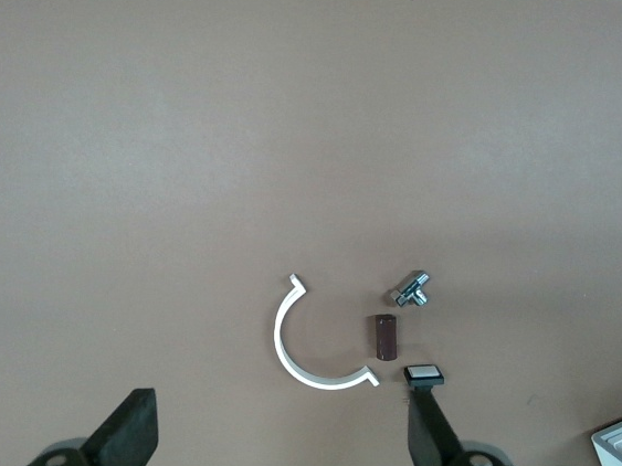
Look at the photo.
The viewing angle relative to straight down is 6°.
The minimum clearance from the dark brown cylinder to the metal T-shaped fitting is 1.6 centimeters.
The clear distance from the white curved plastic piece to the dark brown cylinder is 2.1 centimeters.
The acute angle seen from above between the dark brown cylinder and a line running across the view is 89°.
